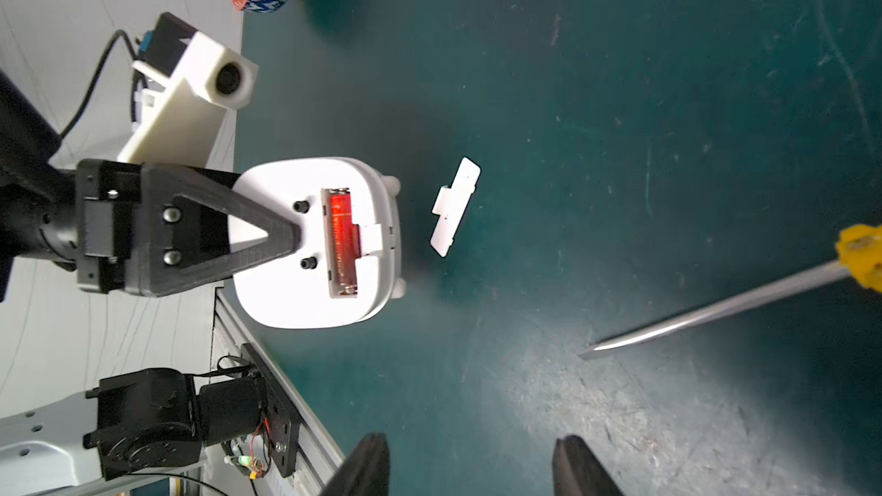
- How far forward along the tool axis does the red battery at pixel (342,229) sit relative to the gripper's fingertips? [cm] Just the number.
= 12.3
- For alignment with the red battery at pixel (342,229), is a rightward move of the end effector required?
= No
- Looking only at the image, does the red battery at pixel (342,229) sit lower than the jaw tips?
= No
